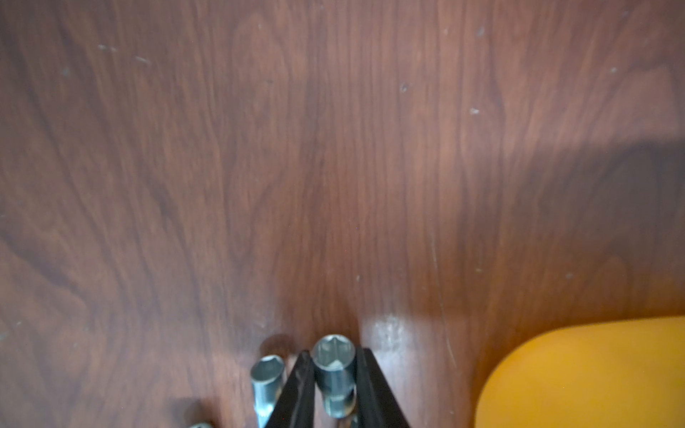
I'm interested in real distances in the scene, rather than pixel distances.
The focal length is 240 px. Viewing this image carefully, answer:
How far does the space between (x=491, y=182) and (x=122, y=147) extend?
13.4cm

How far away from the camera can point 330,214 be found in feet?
0.296

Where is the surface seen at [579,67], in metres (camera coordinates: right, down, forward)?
(0.082, -0.048, 0.081)

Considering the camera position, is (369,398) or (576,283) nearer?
(369,398)

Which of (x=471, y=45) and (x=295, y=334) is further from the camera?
(x=295, y=334)

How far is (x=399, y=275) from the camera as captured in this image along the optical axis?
9.5cm

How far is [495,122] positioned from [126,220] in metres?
0.139

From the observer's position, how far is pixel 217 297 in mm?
97

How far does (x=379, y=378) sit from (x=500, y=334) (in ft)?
0.200

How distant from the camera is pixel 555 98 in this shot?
0.272ft

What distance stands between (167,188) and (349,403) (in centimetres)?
10.2

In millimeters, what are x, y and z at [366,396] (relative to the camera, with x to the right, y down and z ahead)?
(9, 53, 75)

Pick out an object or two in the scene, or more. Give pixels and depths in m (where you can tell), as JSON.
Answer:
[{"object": "socket", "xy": [336, 370], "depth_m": 0.085}, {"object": "table", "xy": [334, 166], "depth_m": 0.087}, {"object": "storage box", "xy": [593, 370]}]

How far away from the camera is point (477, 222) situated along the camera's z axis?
0.091 meters

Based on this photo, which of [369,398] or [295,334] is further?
[295,334]

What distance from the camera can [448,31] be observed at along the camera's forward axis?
0.257 feet

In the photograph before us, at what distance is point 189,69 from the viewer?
80 mm

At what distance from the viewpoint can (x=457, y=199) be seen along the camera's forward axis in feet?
0.294
